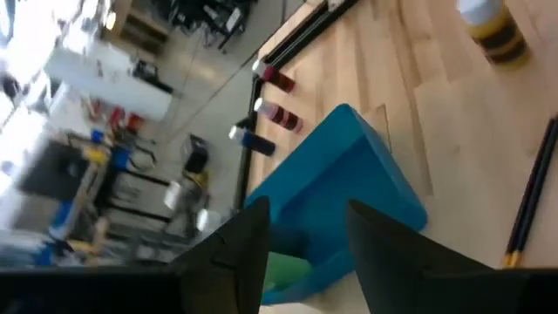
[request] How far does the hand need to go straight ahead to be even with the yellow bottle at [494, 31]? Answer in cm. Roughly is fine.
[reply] Roughly 19 cm.
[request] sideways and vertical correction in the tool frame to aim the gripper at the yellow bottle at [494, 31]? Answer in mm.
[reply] Move 185 mm right and 78 mm up.
